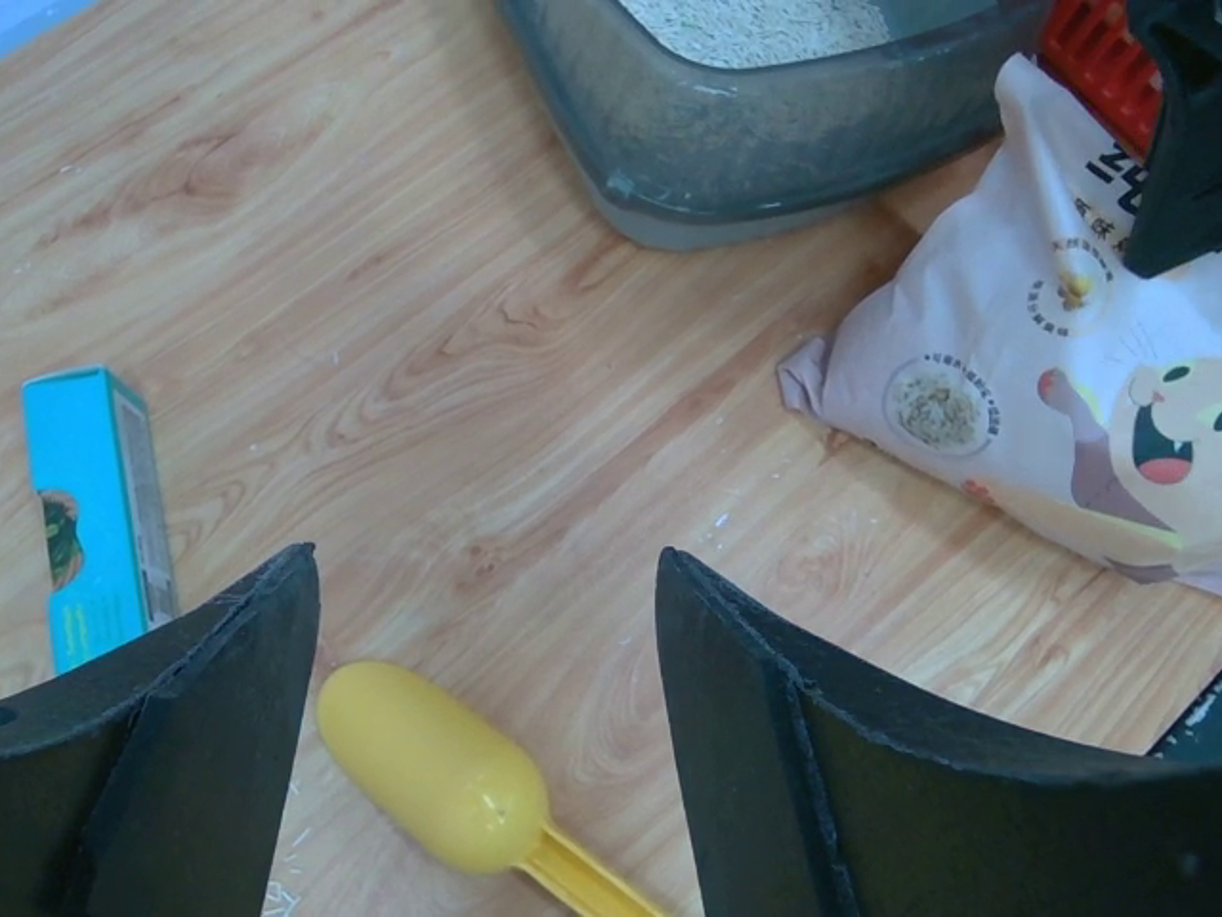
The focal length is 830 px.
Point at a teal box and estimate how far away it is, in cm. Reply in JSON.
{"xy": [92, 463], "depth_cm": 37.6}
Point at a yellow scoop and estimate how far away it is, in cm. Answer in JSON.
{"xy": [445, 774], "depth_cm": 35.2}
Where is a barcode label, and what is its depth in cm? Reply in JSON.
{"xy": [147, 526], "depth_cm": 39.3}
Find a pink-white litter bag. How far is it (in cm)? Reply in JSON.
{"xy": [1070, 383], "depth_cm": 32.6}
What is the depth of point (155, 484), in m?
0.417
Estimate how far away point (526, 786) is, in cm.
35.4
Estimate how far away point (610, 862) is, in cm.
37.2
